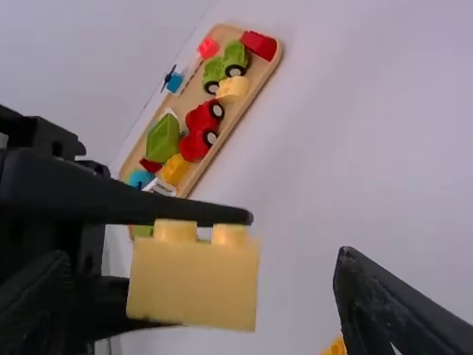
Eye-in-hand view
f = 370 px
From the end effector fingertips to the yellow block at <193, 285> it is 5 mm.
